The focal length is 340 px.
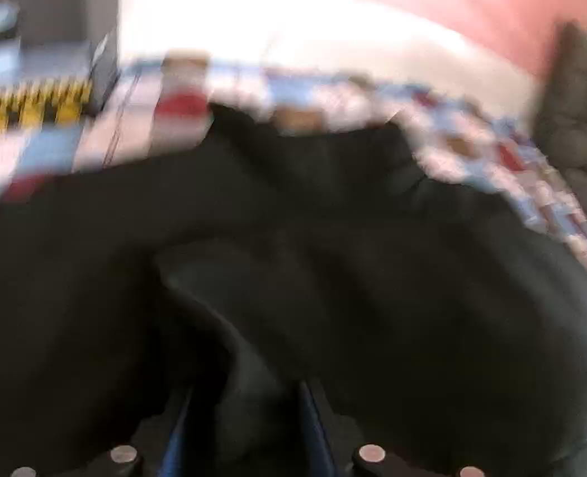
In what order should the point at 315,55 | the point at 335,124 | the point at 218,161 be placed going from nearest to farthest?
the point at 218,161 → the point at 335,124 → the point at 315,55

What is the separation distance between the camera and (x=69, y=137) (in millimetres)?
310

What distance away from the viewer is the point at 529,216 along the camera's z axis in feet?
1.531

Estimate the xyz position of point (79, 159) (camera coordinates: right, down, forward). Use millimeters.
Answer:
(-208, -89, 290)

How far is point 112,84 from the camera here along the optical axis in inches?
15.59

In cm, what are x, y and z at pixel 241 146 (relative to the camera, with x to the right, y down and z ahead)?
(-3.7, -6.9, 24.8)

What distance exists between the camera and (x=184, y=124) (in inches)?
14.24

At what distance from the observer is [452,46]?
593mm

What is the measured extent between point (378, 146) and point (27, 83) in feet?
1.279

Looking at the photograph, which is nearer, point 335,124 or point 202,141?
point 202,141

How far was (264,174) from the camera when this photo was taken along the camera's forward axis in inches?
9.36

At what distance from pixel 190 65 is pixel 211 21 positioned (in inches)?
4.10

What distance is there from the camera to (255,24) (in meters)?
0.505

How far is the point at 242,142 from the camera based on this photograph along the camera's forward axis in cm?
24.9

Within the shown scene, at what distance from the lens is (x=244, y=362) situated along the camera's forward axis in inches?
4.12

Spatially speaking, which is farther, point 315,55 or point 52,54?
point 315,55

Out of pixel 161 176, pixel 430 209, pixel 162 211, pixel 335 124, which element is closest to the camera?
pixel 162 211

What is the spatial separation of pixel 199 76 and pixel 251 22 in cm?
16.1

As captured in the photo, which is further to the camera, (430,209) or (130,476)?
(430,209)

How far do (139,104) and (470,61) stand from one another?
67.7cm

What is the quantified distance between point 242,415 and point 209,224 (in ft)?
0.390

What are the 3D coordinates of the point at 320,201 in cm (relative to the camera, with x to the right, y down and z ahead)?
(1.9, -2.6, 23.8)

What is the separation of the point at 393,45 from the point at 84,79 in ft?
1.775
